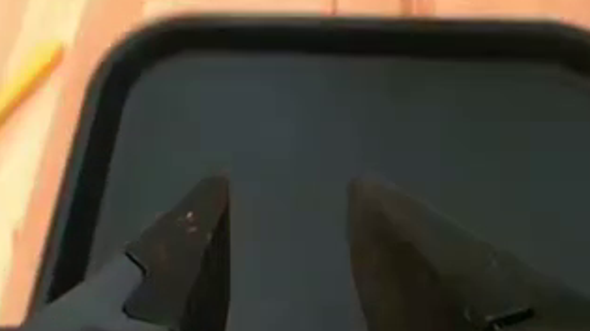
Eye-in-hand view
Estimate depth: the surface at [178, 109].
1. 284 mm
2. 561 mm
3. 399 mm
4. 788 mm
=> 3.
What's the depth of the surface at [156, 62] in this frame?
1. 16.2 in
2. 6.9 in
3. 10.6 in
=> 1.
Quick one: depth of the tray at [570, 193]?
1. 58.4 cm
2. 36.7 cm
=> 2.
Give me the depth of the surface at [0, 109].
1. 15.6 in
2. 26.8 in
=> 1.
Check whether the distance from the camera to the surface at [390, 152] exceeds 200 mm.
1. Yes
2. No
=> 1.
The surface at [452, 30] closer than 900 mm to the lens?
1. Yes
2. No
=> 1.
